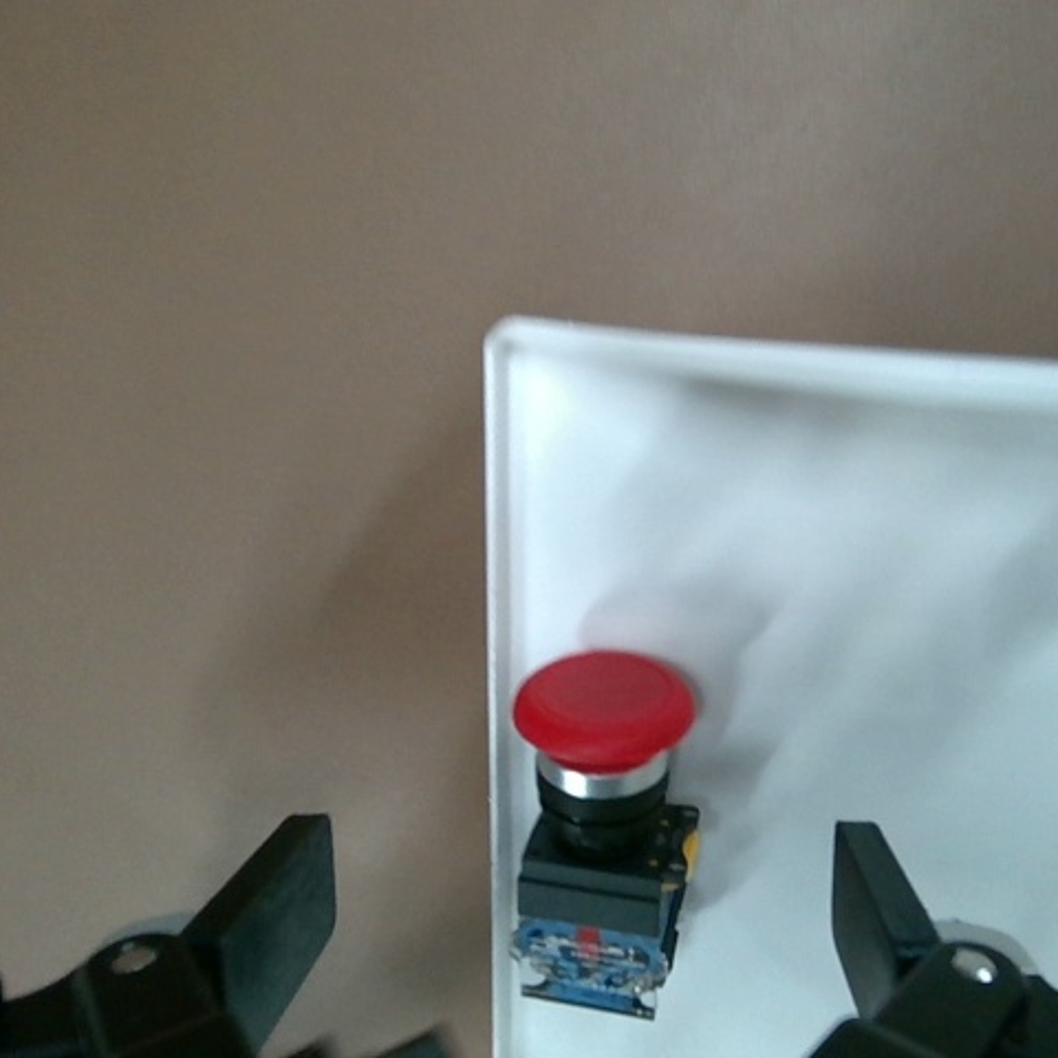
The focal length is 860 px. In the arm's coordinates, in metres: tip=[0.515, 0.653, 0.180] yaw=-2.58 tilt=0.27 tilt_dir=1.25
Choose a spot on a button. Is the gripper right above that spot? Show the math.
Button: at (602, 827)
Going straight down, the gripper lands at: (617, 779)
Gap right in the picture ≈ -0.005 m
Gap up in the picture ≈ -0.015 m
Picture right, in the arm's axes = (cos(yaw), sin(yaw)) = (cos(-2.58), sin(-2.58)) = (-0.846, -0.533)
Picture up, in the arm's axes = (-sin(yaw), cos(yaw)) = (0.533, -0.846)
Move = gap right × picture right + gap up × picture up = -0.005 × (-0.846, -0.533) + (-0.015) × (0.533, -0.846) = (-0.004, 0.015) m
New position = tip + move = (0.515, 0.653) + (-0.004, 0.015) = (0.511, 0.668) m
Distance to move = √((-0.004)² + 0.015²) = 0.016 m
Lined up (within 0.02 m)? 0.016 < 0.02, so yes
